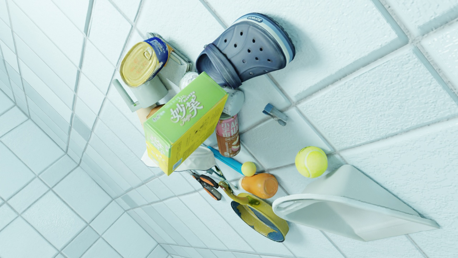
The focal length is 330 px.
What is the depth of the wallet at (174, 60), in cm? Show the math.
Edges: (146, 35), (190, 70)
Real size ≈ 13.8 cm
Size in the image = √((190 − 146)² + (70 − 35)²) = 56 px
Distance from the camera = focal length × real size / size in the image = 330 × 13.8 / 56 = 81.3 cm
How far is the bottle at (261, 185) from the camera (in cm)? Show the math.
Edges: (239, 185), (278, 185)
Real size ≈ 10.6 cm
Size in the image = 278 − 239 = 39 px
Distance from the camera = focal length × real size / size in the image = 330 × 10.6 / 39 = 89.7 cm
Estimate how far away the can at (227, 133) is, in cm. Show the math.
Edges: (226, 118), (229, 157)
Real size ≈ 9.5 cm
Size in the image = √((229 − 226)² + (157 − 118)²) = 39 px
Distance from the camera = focal length × real size / size in the image = 330 × 9.5 / 39 = 80.4 cm
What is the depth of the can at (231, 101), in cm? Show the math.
Edges: (180, 81), (242, 107)
Real size ≈ 15.0 cm
Size in the image = √((242 − 180)² + (107 − 81)²) = 67 px
Distance from the camera = focal length × real size / size in the image = 330 × 15.0 / 67 = 73.9 cm
